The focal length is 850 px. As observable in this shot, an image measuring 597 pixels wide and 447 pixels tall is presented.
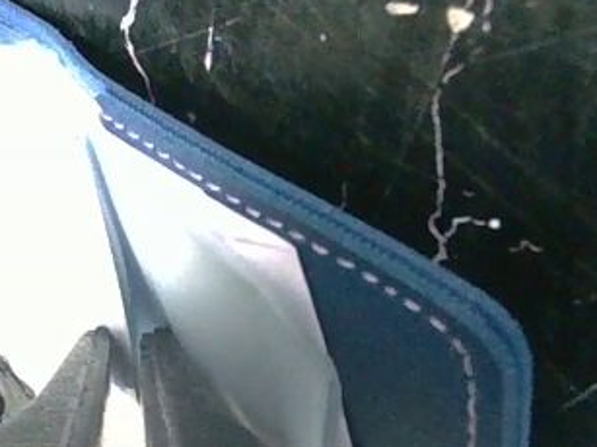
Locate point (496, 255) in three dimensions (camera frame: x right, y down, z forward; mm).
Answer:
(17, 3, 79)

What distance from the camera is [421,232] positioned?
85mm

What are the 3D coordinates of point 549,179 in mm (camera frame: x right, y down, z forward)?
(19, -3, 70)

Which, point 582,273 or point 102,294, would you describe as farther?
point 102,294

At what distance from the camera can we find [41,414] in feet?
0.316

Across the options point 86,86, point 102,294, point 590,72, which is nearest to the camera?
point 590,72

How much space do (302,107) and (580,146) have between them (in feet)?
0.098

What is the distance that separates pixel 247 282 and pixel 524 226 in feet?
0.127

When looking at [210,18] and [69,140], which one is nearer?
[210,18]

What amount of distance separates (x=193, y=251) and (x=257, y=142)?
20mm

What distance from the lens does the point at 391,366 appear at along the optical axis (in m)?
0.091

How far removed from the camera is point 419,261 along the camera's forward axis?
0.277 feet

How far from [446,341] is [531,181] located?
1.9 cm

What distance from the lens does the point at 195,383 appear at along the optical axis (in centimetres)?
11.1

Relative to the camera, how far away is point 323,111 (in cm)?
8.5

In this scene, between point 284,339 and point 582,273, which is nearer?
point 582,273

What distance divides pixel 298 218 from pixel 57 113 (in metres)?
0.048

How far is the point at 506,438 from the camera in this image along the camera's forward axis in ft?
0.278

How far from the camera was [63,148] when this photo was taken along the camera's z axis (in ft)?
0.402

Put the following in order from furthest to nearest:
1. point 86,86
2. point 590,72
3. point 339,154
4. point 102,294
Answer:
point 102,294 → point 86,86 → point 339,154 → point 590,72

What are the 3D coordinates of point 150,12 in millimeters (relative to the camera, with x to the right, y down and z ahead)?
(-17, -25, 98)

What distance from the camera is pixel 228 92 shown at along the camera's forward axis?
0.095 meters

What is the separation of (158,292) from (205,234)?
0.023 metres
